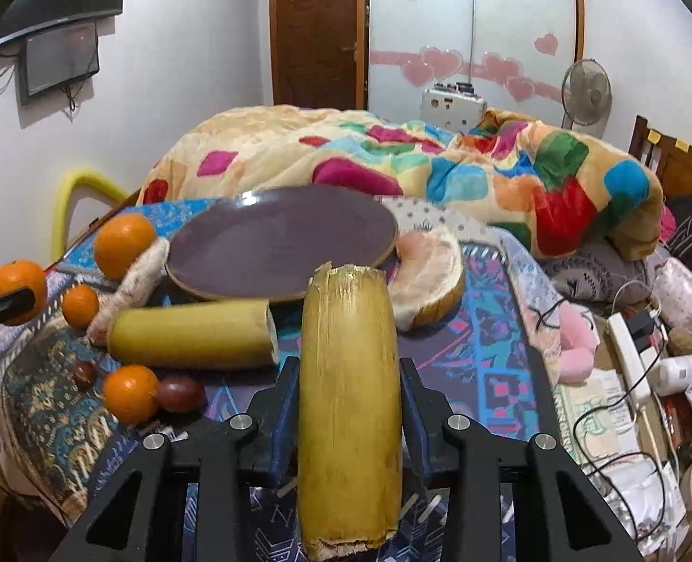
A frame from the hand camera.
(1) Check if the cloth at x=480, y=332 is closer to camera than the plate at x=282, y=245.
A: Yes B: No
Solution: A: Yes
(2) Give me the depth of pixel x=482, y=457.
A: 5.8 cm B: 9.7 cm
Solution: A: 5.8 cm
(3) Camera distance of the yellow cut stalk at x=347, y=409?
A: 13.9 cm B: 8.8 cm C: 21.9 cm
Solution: B: 8.8 cm
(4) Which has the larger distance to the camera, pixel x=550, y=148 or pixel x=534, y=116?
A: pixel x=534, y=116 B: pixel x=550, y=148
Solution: A: pixel x=534, y=116
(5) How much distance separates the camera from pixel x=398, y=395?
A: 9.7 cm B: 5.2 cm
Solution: A: 9.7 cm
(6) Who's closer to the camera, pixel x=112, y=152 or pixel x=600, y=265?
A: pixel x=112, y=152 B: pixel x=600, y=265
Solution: B: pixel x=600, y=265
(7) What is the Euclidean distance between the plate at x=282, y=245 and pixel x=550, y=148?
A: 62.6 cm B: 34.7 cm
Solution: A: 62.6 cm
